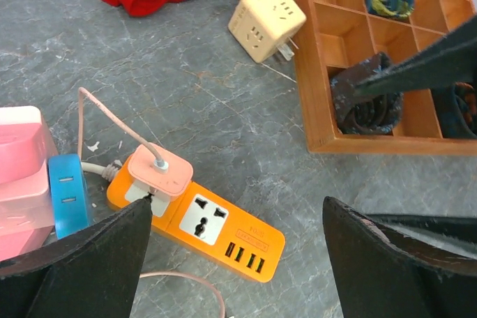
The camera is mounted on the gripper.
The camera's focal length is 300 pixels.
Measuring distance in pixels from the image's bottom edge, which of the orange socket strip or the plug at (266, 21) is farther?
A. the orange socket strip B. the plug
B. the plug

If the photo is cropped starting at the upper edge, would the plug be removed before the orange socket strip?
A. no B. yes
B. yes

